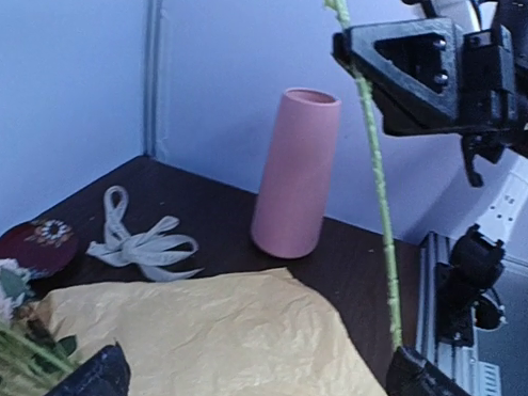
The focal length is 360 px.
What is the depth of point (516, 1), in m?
0.197
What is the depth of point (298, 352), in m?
0.423
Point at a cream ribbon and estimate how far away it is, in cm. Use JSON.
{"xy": [146, 250], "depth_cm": 54.6}
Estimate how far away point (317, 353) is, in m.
0.419
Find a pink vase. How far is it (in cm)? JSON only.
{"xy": [296, 178], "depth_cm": 53.4}
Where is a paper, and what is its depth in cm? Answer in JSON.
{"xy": [235, 351], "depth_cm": 42.1}
